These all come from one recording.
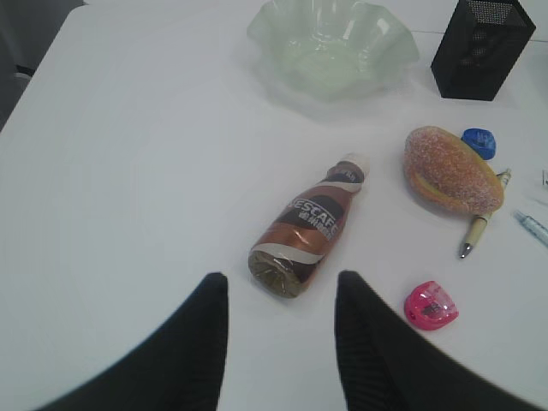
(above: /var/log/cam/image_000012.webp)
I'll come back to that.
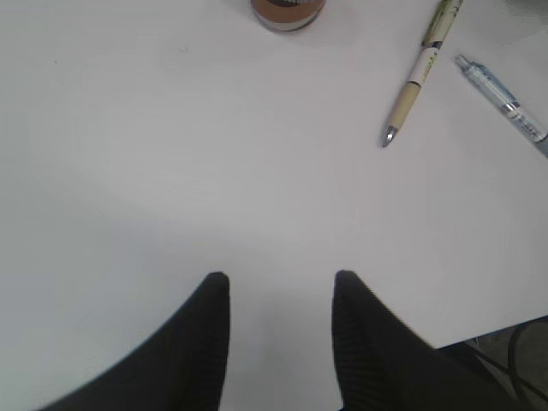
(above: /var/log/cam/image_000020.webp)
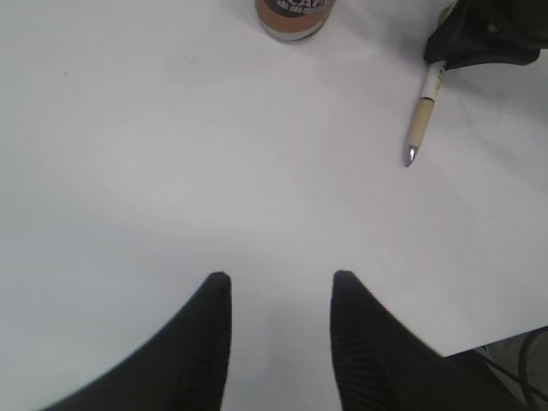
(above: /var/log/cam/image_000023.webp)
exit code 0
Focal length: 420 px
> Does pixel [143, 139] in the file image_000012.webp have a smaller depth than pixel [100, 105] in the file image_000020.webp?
no
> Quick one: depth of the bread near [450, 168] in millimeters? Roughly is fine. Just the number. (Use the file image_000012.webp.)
409
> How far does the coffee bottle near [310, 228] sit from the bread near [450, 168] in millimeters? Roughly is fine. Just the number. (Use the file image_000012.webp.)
161
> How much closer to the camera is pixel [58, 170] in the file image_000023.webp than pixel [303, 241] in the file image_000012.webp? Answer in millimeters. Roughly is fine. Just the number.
46
